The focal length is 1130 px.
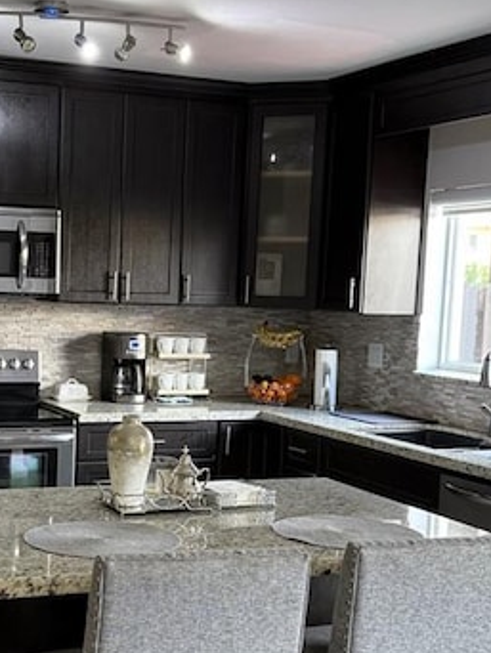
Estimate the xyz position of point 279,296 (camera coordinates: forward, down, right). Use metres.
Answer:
(5.84, -0.15, 0.17)

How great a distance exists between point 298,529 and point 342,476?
2.21 metres

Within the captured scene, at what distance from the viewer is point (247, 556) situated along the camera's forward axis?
2216mm

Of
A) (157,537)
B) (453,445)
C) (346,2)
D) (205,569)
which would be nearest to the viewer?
(205,569)

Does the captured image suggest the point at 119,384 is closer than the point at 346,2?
No

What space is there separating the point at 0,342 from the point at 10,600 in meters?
3.19

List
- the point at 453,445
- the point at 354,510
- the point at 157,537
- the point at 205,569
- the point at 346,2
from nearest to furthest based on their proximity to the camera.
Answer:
the point at 205,569, the point at 157,537, the point at 354,510, the point at 346,2, the point at 453,445

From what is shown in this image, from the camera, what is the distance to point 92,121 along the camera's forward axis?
5516mm

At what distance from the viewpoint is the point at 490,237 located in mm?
5212

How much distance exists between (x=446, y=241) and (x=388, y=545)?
3.28 meters

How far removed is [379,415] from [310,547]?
2998mm

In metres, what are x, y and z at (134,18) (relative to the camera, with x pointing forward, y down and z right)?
(4.36, -1.17, -0.43)

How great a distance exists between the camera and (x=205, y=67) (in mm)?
5417

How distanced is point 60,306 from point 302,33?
6.46ft

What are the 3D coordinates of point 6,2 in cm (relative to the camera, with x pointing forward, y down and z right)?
(416, -119, -88)

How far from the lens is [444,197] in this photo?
5.44 m

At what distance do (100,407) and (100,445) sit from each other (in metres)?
0.26

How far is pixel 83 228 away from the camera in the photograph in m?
5.52

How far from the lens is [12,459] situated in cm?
495

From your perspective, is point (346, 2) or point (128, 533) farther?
point (346, 2)

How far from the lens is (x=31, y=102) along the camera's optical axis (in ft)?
17.6

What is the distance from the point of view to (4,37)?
479 cm

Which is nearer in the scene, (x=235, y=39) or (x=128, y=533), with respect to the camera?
(x=128, y=533)
